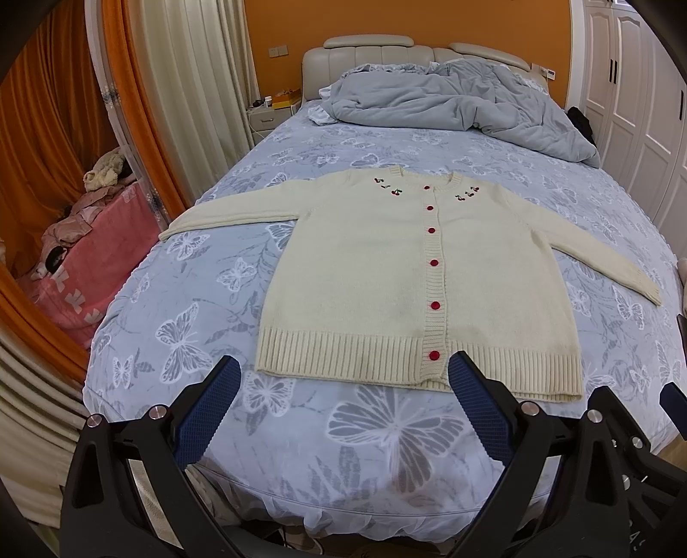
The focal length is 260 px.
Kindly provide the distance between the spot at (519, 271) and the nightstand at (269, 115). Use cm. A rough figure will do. About 187 cm.
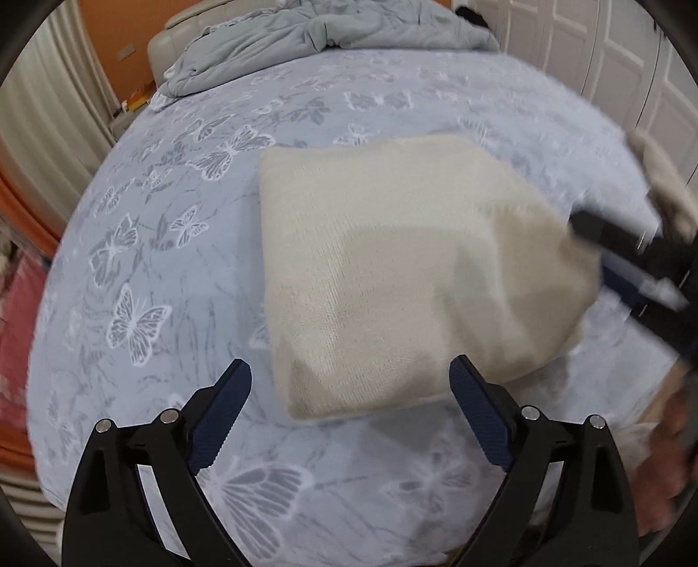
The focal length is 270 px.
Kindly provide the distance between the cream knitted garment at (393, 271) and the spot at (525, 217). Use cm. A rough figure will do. About 11 cm.
